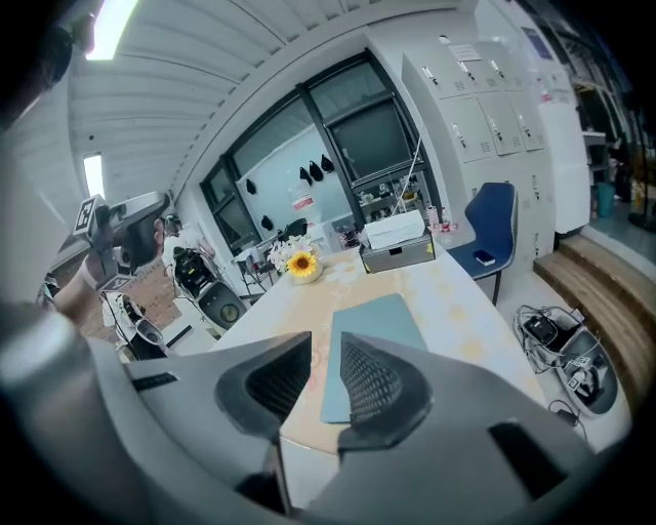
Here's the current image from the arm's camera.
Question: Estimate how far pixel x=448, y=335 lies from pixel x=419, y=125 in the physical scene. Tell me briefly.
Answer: Roughly 182.0 centimeters.

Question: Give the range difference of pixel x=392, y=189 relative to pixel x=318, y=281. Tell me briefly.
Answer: By about 112.3 centimeters.

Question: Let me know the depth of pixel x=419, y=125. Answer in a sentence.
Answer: I'd estimate 108.5 centimeters.

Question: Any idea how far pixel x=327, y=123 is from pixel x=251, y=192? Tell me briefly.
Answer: About 155.6 centimeters.

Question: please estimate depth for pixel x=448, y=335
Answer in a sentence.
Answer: Pixel x=448, y=335 sits about 18.5 centimeters away.

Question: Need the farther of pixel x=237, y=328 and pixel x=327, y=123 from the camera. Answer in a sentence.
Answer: Pixel x=327, y=123 is deeper.

